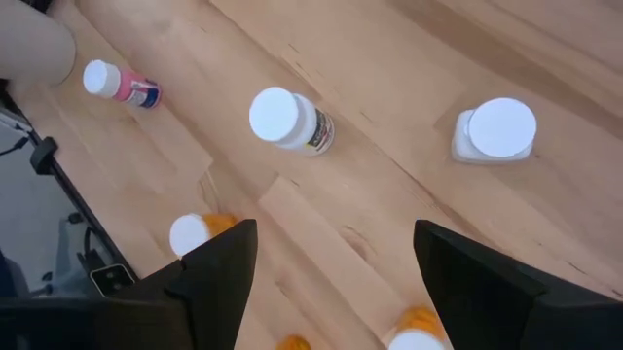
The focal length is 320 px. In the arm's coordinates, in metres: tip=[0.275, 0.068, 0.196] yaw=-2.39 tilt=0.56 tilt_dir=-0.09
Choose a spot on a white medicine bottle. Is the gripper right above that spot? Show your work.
White medicine bottle: at (290, 124)
Going straight down, the gripper lands at: (404, 206)
Error right in the picture ≈ -0.074 m
Error up in the picture ≈ 0.065 m
Picture right, in the arm's axes = (cos(yaw), sin(yaw)) = (cos(-2.39), sin(-2.39)) = (-0.731, -0.683)
Picture up, in the arm's axes = (-sin(yaw), cos(yaw)) = (0.683, -0.731)
Move = error right × picture right + error up × picture up = -0.074 × (-0.731, -0.683) + 0.065 × (0.683, -0.731) = (0.098, 0.003) m
Target = tip + move = (0.275, 0.068) + (0.098, 0.003) = (0.373, 0.071) m
Distance to move = √(0.098² + 0.003²) = 0.098 m
Lined up (within 0.02 m)? 0.098 ≥ 0.02, so no
